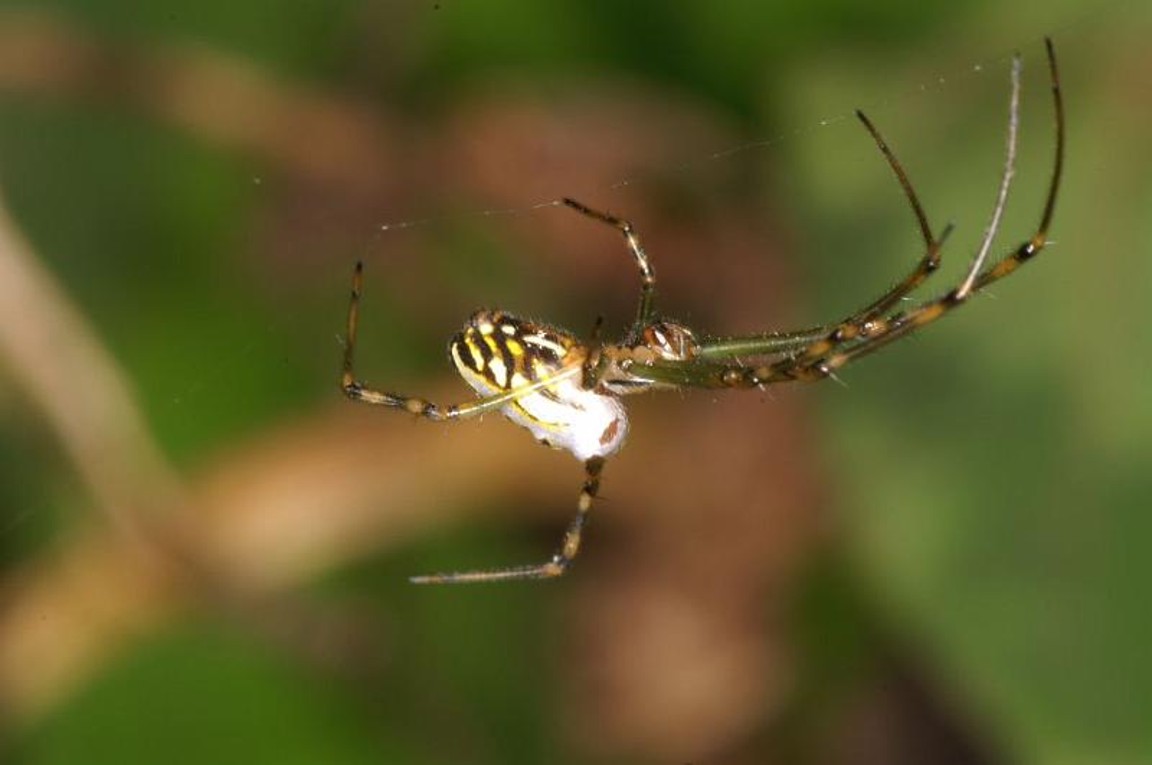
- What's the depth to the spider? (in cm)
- 7 cm
